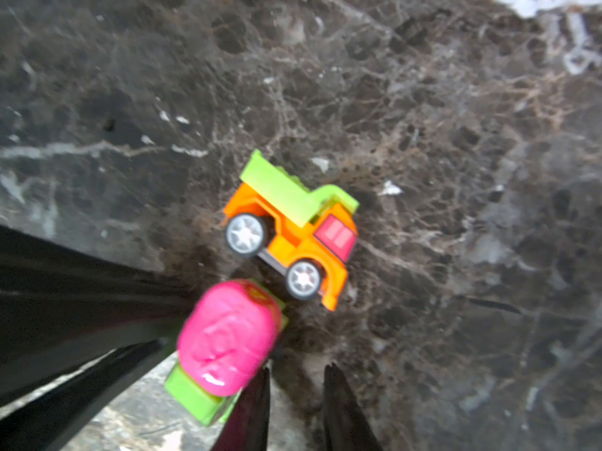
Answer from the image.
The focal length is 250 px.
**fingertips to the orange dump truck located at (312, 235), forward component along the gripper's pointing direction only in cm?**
0.7 cm

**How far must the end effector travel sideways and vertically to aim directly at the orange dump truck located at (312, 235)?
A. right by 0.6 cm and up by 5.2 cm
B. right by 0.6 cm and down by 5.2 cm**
A

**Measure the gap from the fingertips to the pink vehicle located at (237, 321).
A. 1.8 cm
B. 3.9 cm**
B

